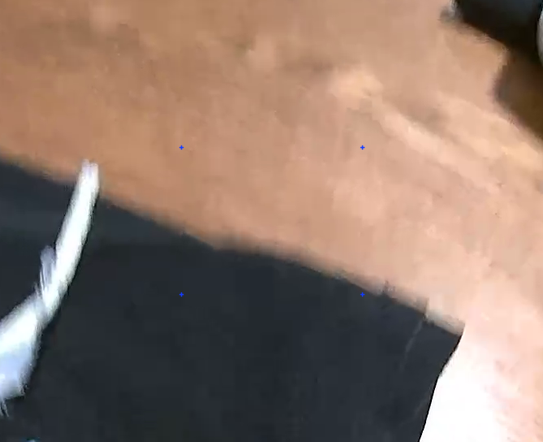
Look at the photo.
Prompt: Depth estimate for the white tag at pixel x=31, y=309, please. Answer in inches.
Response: 7.5

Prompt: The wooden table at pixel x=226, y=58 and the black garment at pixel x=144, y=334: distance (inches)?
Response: 6.7

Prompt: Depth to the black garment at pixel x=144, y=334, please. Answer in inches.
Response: 7.5

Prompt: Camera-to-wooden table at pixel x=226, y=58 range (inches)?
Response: 11.2

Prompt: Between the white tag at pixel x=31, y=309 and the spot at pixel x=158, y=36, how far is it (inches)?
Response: 7.6

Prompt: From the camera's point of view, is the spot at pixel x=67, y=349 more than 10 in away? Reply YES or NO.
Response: NO

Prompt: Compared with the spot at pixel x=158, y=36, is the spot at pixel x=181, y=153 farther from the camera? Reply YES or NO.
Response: NO

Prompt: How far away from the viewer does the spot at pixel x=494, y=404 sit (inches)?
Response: 7.0

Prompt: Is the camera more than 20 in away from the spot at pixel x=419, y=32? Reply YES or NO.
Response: NO

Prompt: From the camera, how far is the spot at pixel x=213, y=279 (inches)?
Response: 8.0

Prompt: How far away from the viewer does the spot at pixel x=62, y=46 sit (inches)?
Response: 11.9

